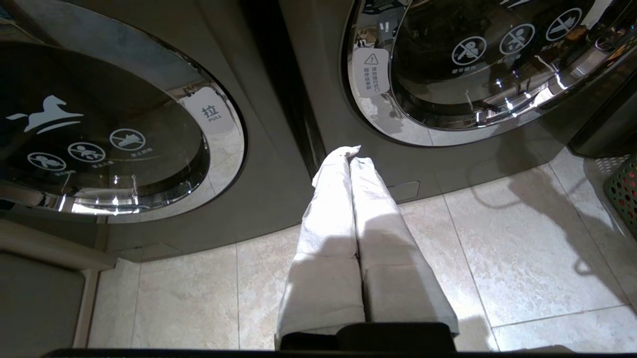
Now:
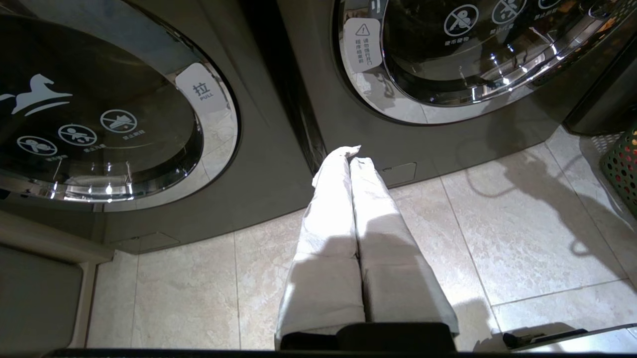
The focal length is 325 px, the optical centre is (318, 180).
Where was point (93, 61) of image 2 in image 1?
[106, 85]
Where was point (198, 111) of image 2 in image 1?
[206, 131]
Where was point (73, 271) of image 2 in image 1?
[75, 277]
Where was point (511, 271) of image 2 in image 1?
[512, 292]
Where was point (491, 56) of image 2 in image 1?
[497, 81]
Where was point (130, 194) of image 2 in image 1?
[136, 206]
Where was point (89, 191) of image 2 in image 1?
[96, 202]
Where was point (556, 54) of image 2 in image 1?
[560, 83]
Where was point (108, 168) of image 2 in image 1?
[115, 180]
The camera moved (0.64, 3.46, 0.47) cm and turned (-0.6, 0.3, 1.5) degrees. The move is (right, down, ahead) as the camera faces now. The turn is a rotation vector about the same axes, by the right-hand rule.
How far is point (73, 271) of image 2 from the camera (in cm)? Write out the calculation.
Same point in image 1: (75, 277)
Lens distortion: small
With the camera's turn undone = (75, 277) rotated by (0.6, -0.3, -1.5) degrees = (76, 280)
Shift in y = 280 - 271 = 9 px, too small to triangulate
Depth ≈ 105.3 cm
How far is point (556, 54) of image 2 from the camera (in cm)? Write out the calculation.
Same point in image 1: (560, 83)
Lens distortion: small
With the camera's turn undone = (560, 83) rotated by (0.6, -0.3, -1.5) degrees = (555, 73)
Shift in y = 73 - 54 = 19 px
Pixels from centre = 73 - 180 = -107 px
Depth = (focal length * move down - pixels from centre * move ahead) / shift = (325 * 3.46 - (-107) * 0.47) / 19 = (1124.5 - (-50.29)) / 19 = 1174.79 / 19 = 61.8 cm
